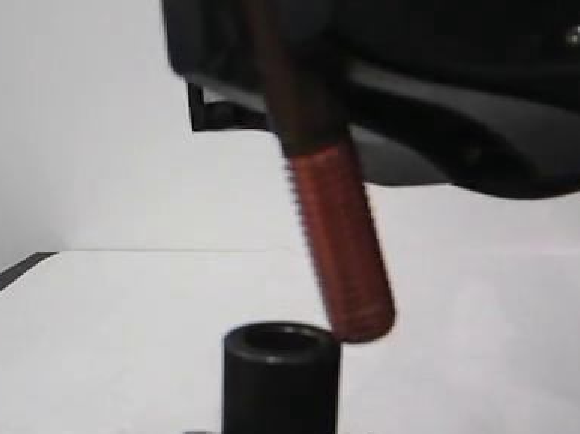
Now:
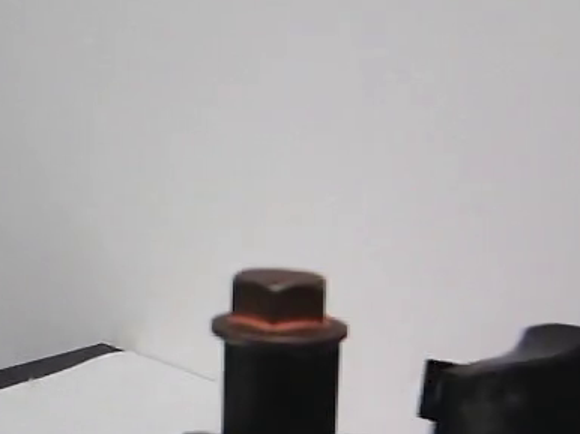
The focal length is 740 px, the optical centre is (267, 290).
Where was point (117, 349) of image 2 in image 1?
[52, 253]
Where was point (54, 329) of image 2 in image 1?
out of view
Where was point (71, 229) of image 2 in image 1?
out of view
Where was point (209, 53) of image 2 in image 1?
out of view
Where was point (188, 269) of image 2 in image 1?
[88, 148]
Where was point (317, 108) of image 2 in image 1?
out of view
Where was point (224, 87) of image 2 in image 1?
out of view
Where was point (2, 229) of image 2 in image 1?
out of view
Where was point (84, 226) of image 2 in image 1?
out of view
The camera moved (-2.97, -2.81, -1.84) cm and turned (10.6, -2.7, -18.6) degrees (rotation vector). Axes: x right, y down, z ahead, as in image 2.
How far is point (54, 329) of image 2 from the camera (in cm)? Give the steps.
Same point in image 1: out of view, so can't triangulate
Depth by eye ~ 98.0 cm
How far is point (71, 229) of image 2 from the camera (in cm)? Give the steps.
Same point in image 1: out of view, so can't triangulate
Depth by eye ~ 92.6 cm
